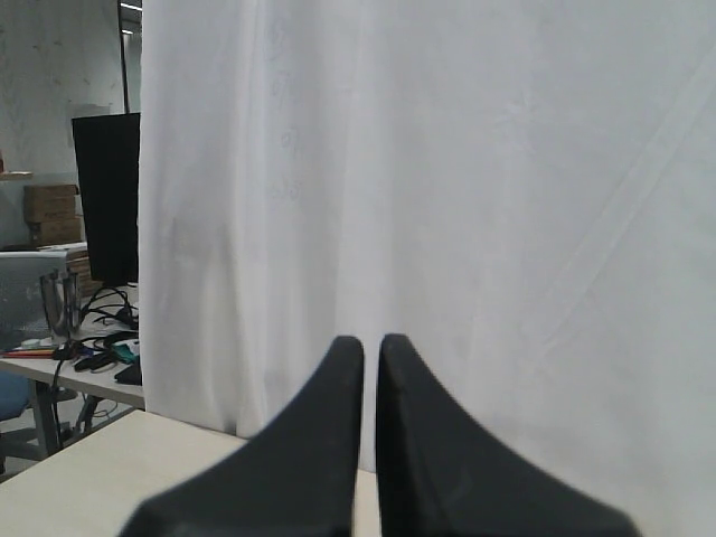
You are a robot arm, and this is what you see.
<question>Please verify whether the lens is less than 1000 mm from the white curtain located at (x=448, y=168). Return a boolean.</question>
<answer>true</answer>
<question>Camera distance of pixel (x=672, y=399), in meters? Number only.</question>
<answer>0.609</answer>
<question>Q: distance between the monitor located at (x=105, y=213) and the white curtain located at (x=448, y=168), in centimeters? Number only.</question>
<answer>101.3</answer>
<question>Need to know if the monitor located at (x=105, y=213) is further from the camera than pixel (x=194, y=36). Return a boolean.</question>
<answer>true</answer>
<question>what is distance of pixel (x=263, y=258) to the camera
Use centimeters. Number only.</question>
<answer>83.3</answer>
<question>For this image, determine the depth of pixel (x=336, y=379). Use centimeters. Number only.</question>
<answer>9.4</answer>
